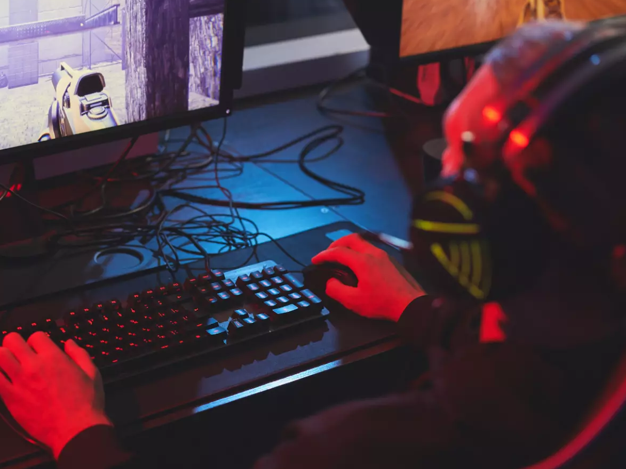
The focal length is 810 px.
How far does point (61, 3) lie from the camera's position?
1.02m

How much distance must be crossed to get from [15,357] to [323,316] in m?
0.36

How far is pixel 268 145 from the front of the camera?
1.54 m

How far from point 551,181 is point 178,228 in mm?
757

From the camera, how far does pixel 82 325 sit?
0.89m

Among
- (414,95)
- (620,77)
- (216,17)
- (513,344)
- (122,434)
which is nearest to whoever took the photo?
(620,77)

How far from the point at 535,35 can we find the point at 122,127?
0.71m

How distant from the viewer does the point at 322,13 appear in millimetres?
2015

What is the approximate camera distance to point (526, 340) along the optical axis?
2.06 ft

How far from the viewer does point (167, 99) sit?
1.18 meters

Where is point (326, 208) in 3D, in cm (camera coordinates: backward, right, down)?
(-131, 2, -4)

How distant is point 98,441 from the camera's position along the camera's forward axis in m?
0.75

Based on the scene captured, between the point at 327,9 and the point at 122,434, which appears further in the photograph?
the point at 327,9

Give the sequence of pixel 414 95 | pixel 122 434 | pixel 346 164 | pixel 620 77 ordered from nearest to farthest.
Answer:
pixel 620 77 → pixel 122 434 → pixel 346 164 → pixel 414 95

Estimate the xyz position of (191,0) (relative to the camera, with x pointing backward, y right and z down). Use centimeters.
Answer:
(-114, -17, -33)

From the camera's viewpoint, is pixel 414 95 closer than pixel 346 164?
No

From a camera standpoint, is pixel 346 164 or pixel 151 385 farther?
pixel 346 164

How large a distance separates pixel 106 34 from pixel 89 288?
34 cm

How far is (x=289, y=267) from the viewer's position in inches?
44.1

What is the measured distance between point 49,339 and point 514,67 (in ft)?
1.82

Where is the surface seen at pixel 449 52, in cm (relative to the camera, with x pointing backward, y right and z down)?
(-155, 26, -35)

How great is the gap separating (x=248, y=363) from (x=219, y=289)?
120 millimetres

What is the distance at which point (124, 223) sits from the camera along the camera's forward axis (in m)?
1.24
